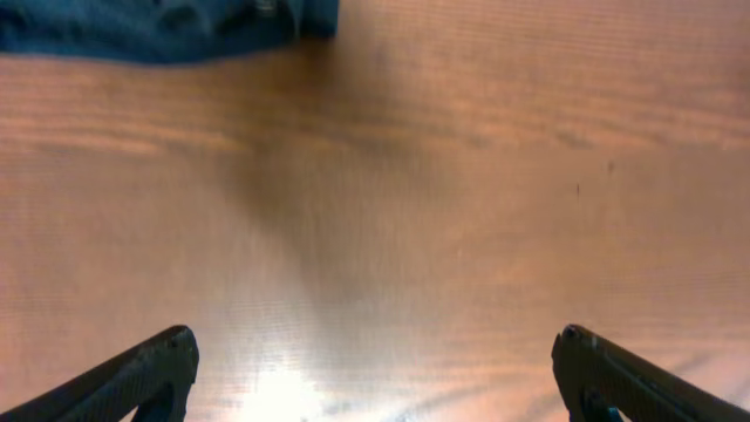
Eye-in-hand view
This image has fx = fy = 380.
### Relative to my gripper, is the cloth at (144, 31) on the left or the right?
Left!

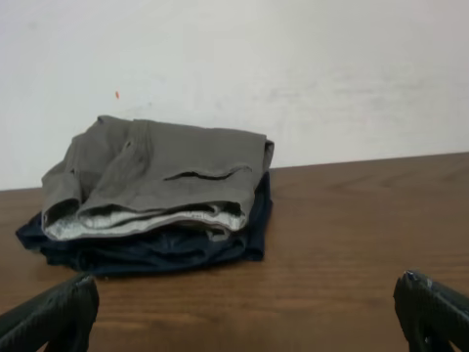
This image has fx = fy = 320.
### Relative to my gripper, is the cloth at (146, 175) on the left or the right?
Left!

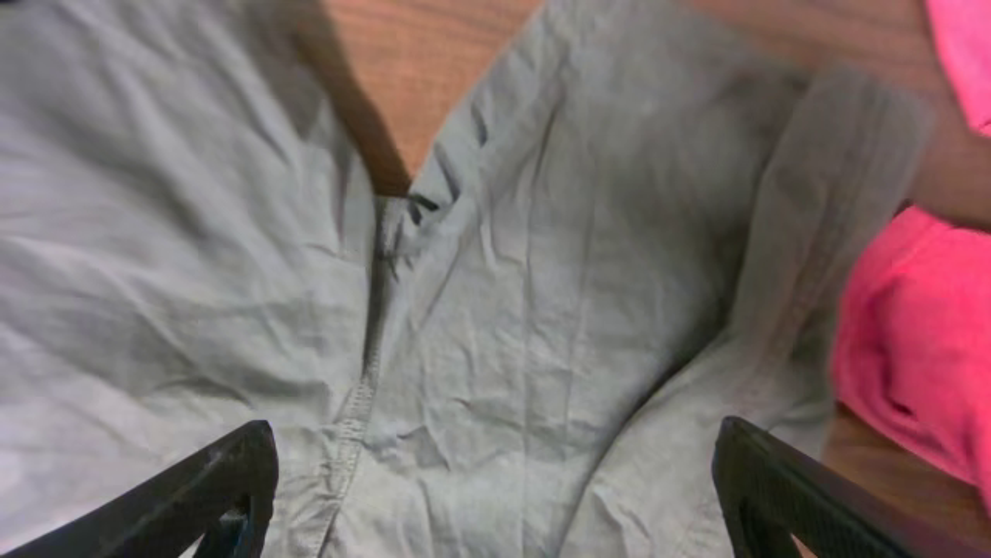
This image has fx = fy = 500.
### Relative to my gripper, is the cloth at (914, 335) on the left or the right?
Right!

